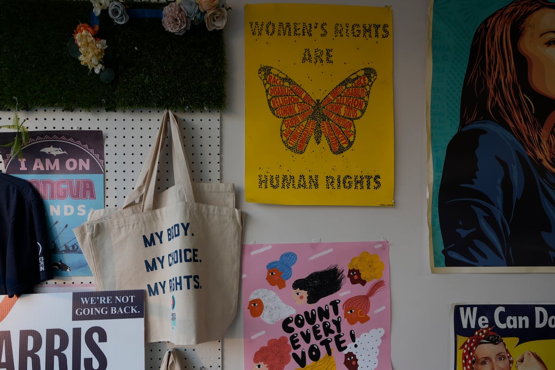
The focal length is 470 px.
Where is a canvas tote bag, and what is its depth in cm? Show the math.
Position in the image: (171, 249)
Edges: (166, 110), (194, 343)
Size in the image = √((194 - 166)² + (343 - 110)²) = 235 px
Actual size ≈ 69.4 cm
Distance from the camera = focal length · actual size / size in the image = 470 · 69.4 / 235 = 138.8 cm
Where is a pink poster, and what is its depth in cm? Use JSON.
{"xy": [317, 341], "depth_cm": 146.1}
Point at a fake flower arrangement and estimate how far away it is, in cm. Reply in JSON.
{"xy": [169, 19], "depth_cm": 133.7}
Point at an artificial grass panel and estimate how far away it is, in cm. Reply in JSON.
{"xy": [48, 58], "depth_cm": 137.5}
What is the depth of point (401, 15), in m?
1.475
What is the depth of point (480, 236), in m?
1.507
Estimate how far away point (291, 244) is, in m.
1.462
